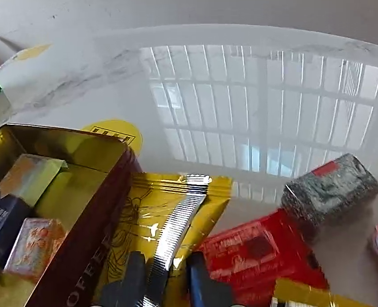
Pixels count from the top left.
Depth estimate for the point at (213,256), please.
around 147 mm
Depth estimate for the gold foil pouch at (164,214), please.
around 131 mm
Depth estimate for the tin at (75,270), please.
around 130 mm
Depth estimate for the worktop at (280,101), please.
around 258 mm
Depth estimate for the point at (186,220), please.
around 120 mm
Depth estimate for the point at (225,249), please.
around 149 mm
